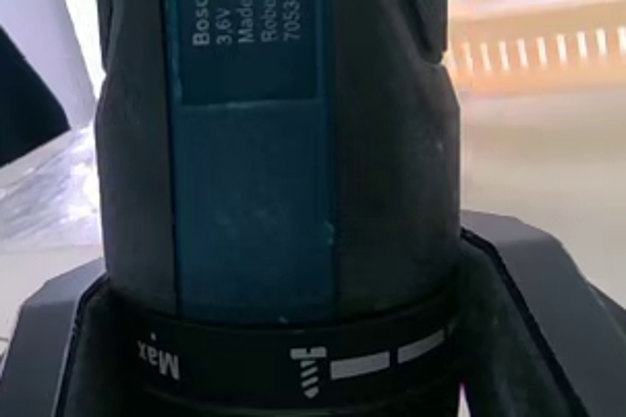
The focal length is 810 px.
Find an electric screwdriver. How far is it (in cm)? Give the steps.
Pixel: (278, 125)
Edge pixels: (100, 167), (457, 154)
Apparent span = √((457 − 100)² + (167 − 154)²) = 357 px
True span ≈ 3.4 cm
Distance from the camera = focal length × true span ÷ apparent span = 810 × 3.4 ÷ 357 = 7.7 cm
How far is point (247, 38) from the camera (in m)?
0.07
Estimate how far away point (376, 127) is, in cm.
7.1
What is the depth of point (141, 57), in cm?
7.2
